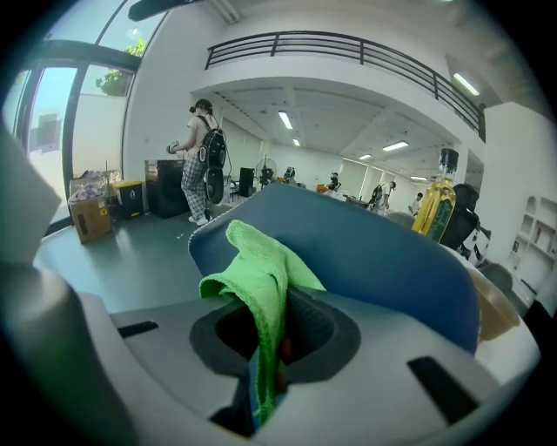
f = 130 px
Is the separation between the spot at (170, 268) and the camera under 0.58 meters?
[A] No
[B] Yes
[A] No
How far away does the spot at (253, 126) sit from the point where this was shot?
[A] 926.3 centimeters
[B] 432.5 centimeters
[B] 432.5 centimeters
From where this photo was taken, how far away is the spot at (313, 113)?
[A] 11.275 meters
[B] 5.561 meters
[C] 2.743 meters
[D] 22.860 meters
[C] 2.743 meters
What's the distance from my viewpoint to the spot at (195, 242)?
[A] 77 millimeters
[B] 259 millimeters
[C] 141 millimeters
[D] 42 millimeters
[B] 259 millimeters
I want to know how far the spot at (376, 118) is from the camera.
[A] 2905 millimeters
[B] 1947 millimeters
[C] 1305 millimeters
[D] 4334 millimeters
[B] 1947 millimeters
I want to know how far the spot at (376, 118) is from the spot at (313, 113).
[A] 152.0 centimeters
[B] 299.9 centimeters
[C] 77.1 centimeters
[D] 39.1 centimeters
[A] 152.0 centimeters
